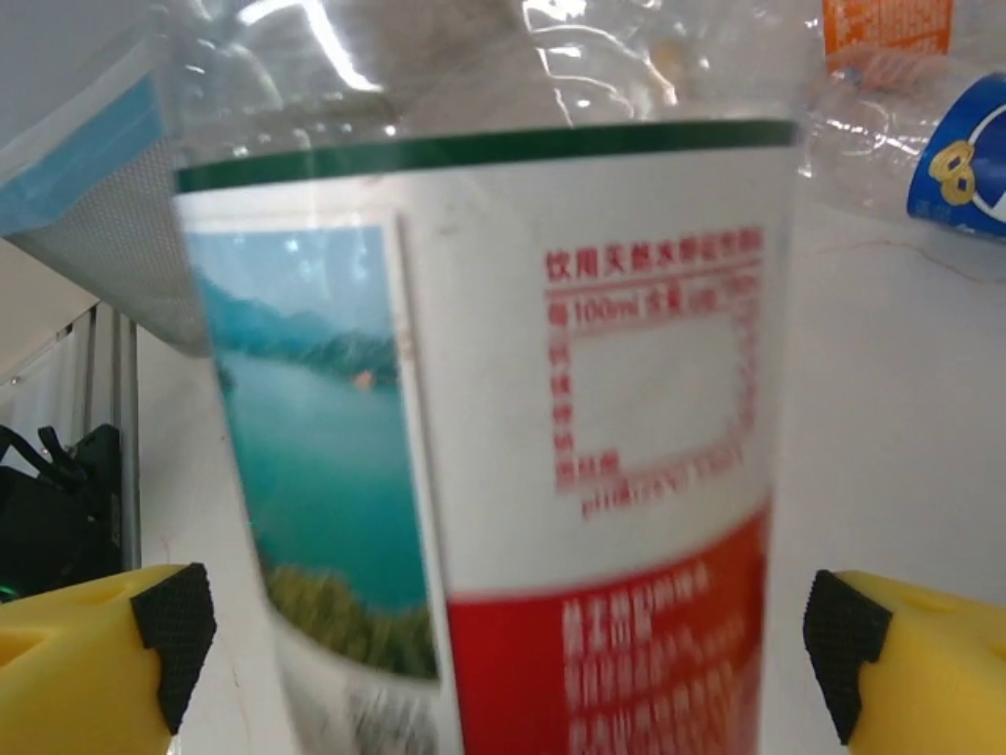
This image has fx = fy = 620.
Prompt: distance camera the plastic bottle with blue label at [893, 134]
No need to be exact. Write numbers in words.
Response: twenty-four centimetres

